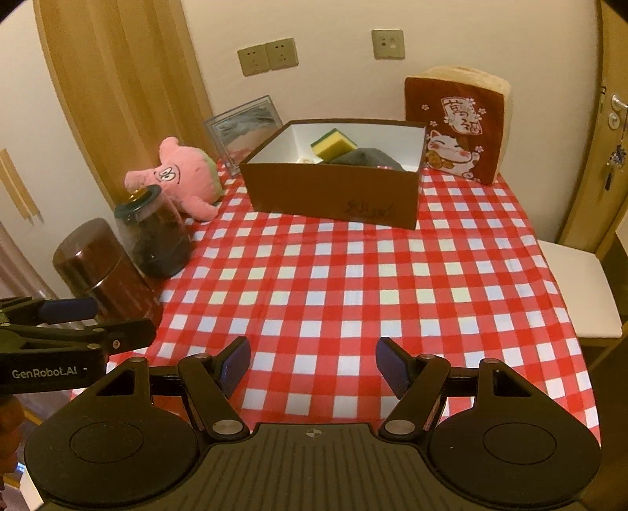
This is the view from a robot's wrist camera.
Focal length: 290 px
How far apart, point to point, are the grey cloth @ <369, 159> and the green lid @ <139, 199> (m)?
Around 0.448 m.
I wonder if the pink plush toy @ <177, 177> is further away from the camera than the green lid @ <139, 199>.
Yep.
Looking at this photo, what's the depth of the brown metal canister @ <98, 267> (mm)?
318 mm or so.
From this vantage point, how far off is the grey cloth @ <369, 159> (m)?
0.563 m.
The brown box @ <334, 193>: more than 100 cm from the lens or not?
Nope.
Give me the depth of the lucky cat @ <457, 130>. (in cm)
Its depth is about 51.7 cm.
